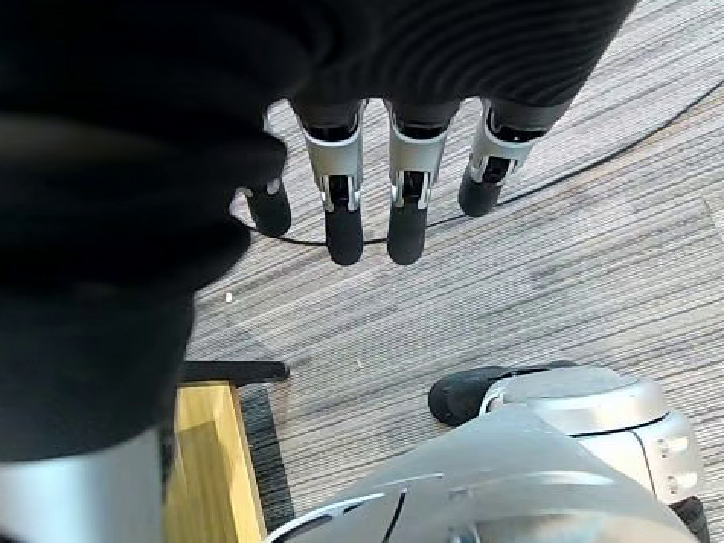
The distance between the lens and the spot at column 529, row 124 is 109 mm.
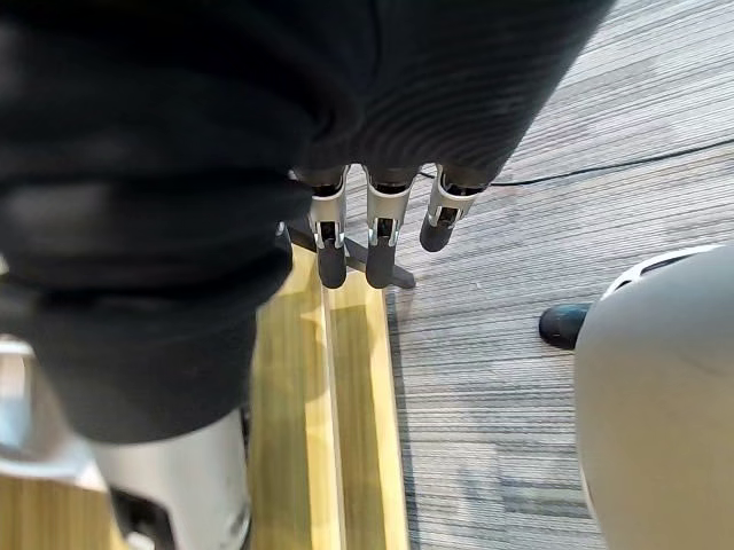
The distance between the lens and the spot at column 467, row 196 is 117 mm.
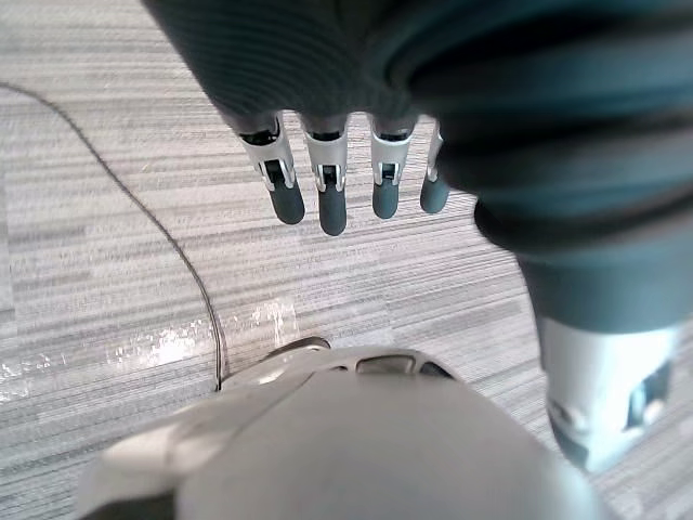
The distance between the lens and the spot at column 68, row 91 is 480 mm.
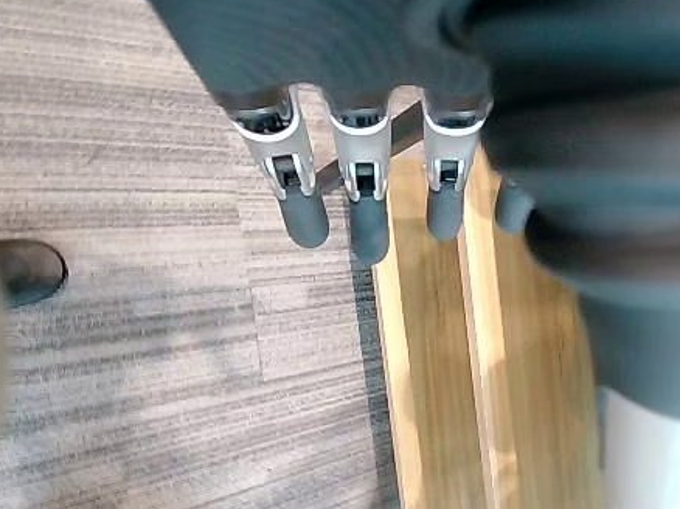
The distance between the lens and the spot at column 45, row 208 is 513 mm.
